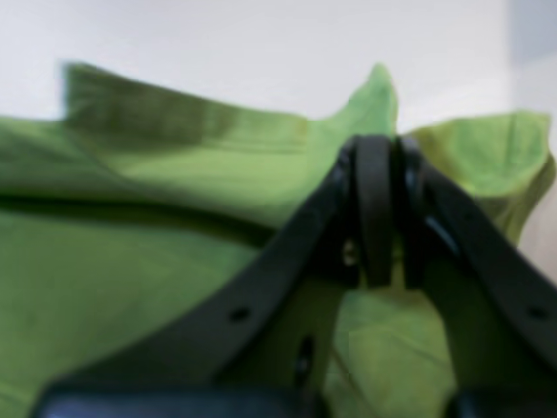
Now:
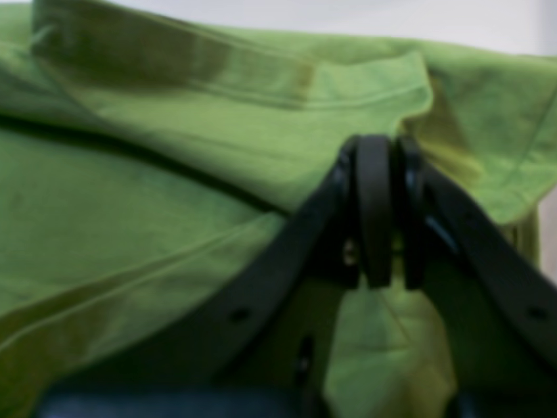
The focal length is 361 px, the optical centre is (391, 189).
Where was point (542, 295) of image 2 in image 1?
on the gripper
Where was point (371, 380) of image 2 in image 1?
out of view
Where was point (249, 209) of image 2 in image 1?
hidden
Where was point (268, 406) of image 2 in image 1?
on the gripper
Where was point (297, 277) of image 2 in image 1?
on the gripper
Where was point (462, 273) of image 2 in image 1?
on the gripper
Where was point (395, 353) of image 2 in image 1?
out of view
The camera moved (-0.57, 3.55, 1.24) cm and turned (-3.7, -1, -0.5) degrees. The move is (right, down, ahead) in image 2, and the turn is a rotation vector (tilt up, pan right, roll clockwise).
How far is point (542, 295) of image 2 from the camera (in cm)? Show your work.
In image 1: it moves with the camera, so can't triangulate
Estimated depth ~ 6.1 cm
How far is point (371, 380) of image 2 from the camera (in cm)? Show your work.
In image 1: out of view, so can't triangulate
Estimated depth ~ 12.1 cm
